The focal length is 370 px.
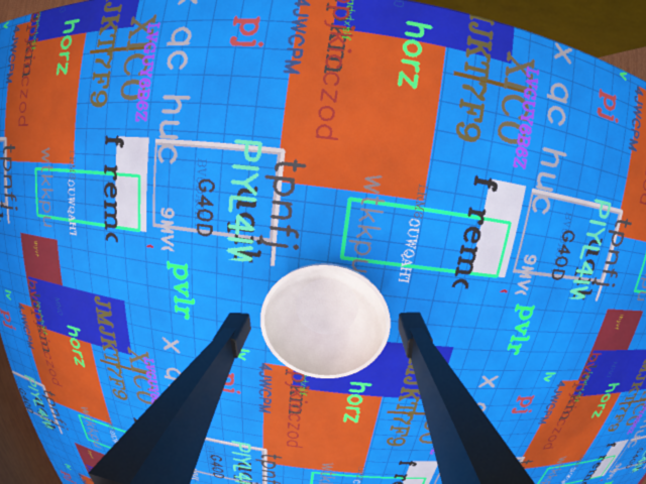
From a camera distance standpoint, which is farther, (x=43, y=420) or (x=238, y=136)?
(x=43, y=420)

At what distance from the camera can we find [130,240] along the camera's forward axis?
1.015ft

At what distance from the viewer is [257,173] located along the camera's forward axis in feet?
0.94

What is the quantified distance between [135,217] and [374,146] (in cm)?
21.7

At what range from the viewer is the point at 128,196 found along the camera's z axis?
0.30 metres

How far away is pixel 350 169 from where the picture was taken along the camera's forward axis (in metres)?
0.28

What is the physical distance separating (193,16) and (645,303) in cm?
53.9

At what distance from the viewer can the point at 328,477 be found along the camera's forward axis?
0.38m

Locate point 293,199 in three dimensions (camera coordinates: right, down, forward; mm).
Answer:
(-24, -34, 291)

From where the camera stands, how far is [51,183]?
0.30 m

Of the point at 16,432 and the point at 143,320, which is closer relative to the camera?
the point at 143,320

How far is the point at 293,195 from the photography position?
0.950 feet

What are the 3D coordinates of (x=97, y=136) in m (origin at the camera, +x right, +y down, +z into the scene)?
(-0.208, -0.096, 0.284)

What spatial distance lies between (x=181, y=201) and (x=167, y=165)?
3.3 centimetres

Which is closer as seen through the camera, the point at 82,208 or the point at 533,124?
the point at 533,124

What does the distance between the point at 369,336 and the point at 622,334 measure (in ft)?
0.98

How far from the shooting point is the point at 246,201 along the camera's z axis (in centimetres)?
29.3
